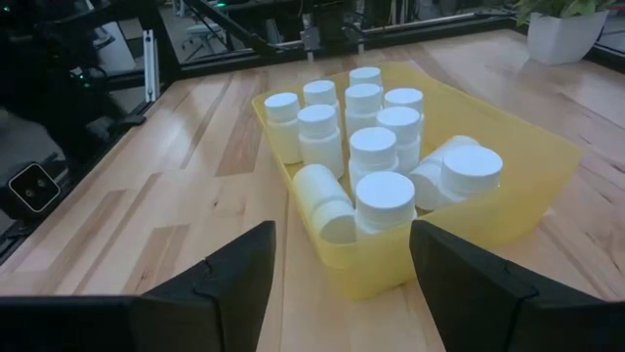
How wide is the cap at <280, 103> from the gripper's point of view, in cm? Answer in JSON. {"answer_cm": 3.4}
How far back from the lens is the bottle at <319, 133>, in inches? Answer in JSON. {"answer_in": 11.4}
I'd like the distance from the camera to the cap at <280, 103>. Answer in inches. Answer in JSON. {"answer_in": 12.8}
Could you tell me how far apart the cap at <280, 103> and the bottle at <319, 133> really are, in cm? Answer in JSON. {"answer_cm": 6.6}
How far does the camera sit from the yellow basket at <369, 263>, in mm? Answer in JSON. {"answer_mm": 191}
